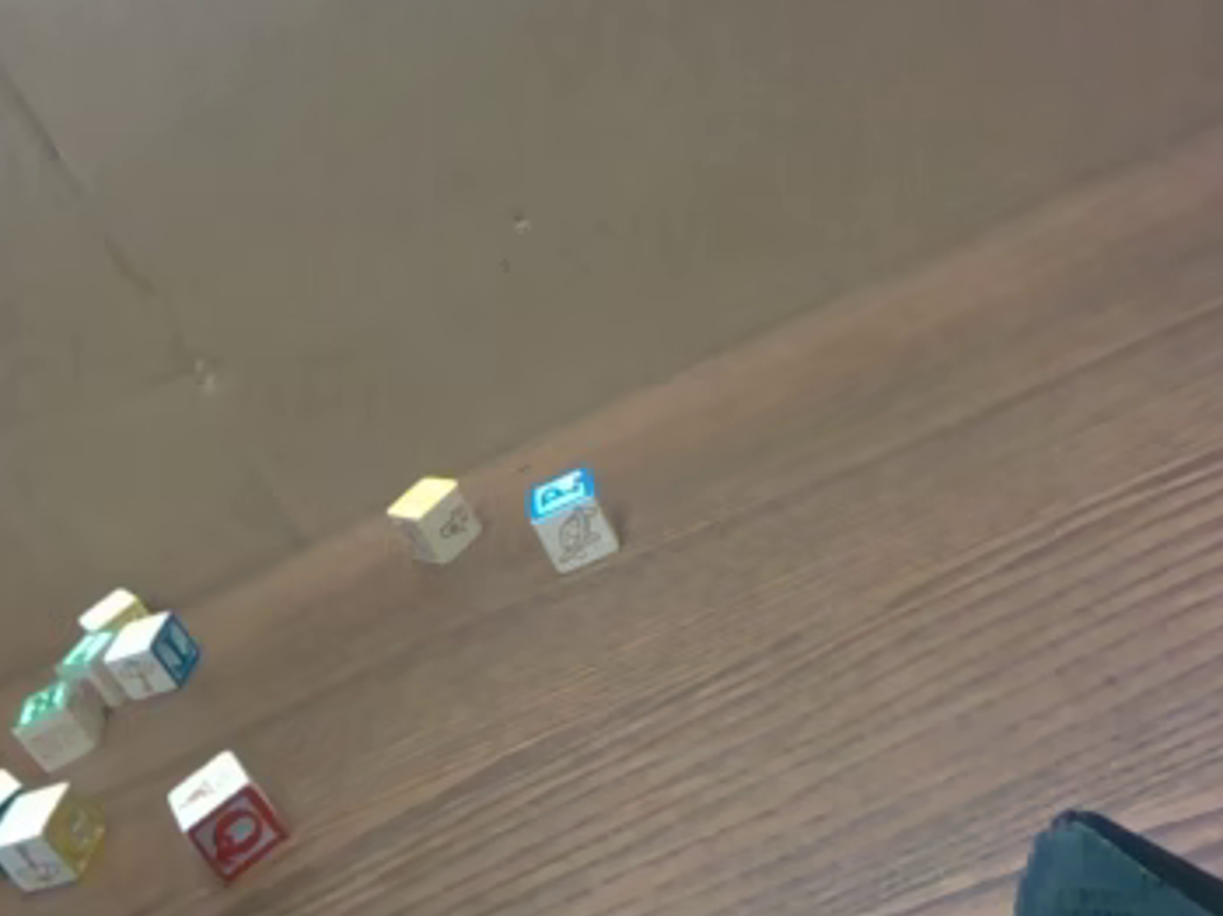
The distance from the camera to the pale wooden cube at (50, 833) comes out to 46.8 centimeters.
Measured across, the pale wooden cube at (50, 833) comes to 4.1 centimeters.
